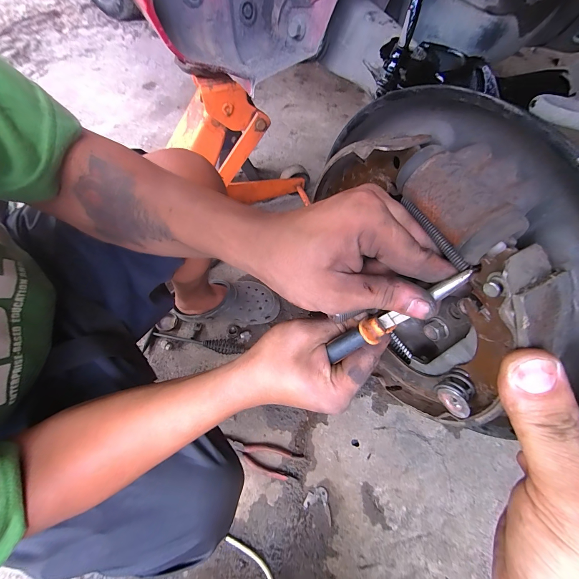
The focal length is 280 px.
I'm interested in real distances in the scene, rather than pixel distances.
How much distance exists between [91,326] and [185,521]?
24.6 cm

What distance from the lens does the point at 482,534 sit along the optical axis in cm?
52.5

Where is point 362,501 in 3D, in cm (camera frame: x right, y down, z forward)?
(14.5, 41.8, 54.7)

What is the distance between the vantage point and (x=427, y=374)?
0.214 m

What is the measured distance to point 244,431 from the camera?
1.981 feet

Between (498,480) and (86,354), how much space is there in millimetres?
770

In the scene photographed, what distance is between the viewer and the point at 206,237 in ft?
0.641

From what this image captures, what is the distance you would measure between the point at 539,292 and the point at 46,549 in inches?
16.91

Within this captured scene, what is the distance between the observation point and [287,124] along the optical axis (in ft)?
3.909

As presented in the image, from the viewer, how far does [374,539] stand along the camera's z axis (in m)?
0.520

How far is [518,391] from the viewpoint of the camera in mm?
117

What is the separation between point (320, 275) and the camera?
0.514 feet

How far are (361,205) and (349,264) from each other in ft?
0.110

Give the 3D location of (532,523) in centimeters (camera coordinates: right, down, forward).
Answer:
(9.5, 9.1, 10.8)

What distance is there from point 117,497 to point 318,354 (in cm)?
26.2

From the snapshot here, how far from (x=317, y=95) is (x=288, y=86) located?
0.531ft

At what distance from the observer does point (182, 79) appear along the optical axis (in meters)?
1.367

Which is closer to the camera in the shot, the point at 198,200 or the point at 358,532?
the point at 198,200

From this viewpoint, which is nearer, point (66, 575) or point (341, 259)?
point (341, 259)

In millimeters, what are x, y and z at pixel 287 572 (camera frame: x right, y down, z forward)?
(-3, 502, 491)

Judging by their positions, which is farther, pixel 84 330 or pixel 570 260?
pixel 84 330

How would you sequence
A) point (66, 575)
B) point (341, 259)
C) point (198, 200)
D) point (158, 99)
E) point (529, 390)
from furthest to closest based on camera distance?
1. point (158, 99)
2. point (66, 575)
3. point (198, 200)
4. point (341, 259)
5. point (529, 390)

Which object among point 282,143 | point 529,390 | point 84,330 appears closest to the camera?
point 529,390
